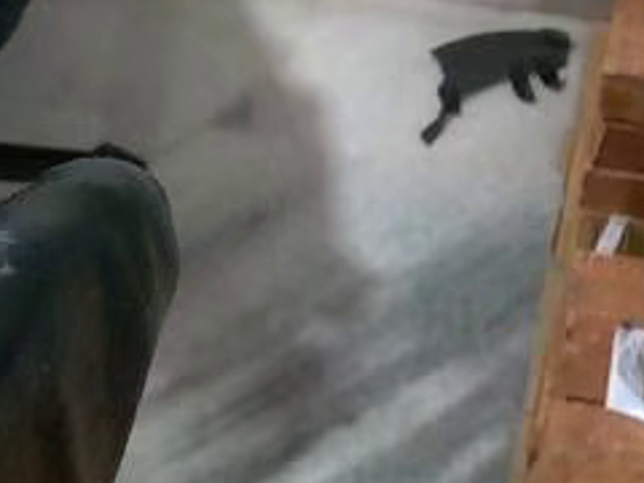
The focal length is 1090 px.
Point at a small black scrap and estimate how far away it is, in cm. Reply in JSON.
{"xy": [481, 60], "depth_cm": 95.2}
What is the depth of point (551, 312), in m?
0.835
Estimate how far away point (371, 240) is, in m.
0.879
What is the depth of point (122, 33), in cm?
97.0
